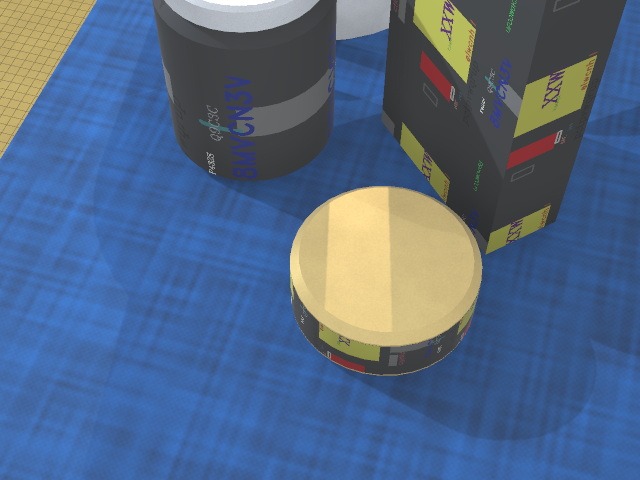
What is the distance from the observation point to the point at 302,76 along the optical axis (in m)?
0.468

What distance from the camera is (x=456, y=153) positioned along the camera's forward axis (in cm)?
48.1

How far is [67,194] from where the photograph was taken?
1.698 ft

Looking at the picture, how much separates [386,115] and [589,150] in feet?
0.350

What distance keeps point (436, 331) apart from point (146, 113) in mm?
209

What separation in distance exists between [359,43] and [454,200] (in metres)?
0.127

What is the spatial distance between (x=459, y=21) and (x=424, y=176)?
11.3 centimetres

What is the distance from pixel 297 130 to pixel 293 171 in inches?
1.15

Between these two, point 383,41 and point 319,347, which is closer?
point 319,347

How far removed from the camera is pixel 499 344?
469mm

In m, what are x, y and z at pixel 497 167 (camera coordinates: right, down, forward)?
(0.077, -0.032, 0.450)

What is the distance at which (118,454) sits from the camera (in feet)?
1.436

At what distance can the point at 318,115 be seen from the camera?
0.501 metres

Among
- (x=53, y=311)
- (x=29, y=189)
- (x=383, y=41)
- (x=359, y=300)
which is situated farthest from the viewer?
(x=383, y=41)

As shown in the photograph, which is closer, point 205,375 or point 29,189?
point 205,375

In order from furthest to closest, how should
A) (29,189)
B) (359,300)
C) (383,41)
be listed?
(383,41) > (29,189) > (359,300)

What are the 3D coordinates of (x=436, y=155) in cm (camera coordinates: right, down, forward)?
(5.6, -4.1, 50.1)

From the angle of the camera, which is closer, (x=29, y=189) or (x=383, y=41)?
(x=29, y=189)

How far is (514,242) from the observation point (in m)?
0.502

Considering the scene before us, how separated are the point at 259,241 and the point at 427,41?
0.125 m

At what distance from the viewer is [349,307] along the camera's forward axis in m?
0.439

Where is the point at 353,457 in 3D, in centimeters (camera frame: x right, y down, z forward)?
(1.4, 9.2, 43.7)

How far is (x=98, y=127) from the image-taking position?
1.782 feet
